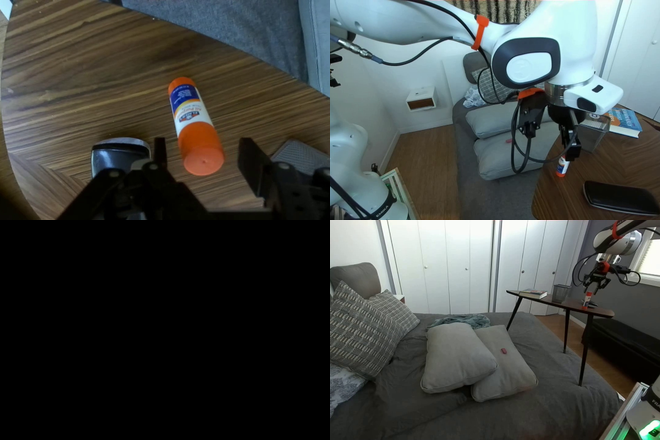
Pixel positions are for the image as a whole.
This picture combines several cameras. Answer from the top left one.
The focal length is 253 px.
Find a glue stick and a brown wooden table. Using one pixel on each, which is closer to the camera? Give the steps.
Glue stick: at (190, 114), depth ≈ 17.6 cm
Brown wooden table: at (83, 68), depth ≈ 22.4 cm
Compare the depths: 17.6 < 22.4
Closer to the camera: glue stick
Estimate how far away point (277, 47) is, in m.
0.74
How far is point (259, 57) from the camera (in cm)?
75.4
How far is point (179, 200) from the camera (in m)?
0.09
